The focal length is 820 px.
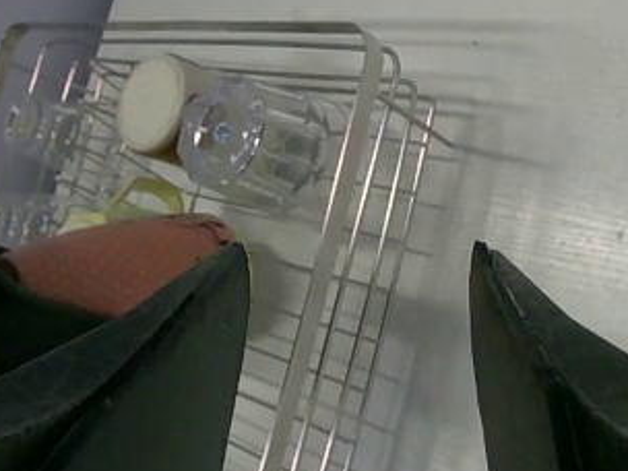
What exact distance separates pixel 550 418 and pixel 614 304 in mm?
361

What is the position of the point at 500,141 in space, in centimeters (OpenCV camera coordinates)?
(11.1, -5.6, 47.2)

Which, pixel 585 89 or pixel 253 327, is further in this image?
pixel 253 327

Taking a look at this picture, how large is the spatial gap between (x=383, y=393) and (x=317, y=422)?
0.055m

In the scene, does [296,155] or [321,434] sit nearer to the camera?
[296,155]

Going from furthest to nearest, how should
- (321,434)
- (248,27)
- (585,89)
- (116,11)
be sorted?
(116,11)
(321,434)
(248,27)
(585,89)

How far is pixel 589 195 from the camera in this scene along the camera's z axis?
42.9 cm

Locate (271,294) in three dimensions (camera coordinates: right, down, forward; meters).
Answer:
(-0.028, 0.040, 0.573)

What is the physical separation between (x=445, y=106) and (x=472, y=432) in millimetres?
197

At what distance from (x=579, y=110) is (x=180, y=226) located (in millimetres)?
228

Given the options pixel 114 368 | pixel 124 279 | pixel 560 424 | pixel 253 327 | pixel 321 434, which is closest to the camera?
pixel 560 424

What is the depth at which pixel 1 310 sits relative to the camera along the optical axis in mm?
319

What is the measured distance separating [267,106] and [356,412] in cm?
19.6

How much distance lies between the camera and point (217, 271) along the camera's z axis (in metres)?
0.132

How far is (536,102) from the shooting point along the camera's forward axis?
0.460 metres

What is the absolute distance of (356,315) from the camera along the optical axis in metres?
0.522

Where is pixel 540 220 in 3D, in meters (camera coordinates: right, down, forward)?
(0.127, -0.009, 0.446)

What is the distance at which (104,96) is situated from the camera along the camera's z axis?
0.754m

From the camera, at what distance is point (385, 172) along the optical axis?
1.721 ft

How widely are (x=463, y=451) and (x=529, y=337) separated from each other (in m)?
0.376

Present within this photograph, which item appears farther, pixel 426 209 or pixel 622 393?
pixel 426 209

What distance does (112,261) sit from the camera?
1.278ft

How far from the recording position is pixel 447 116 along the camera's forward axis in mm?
501
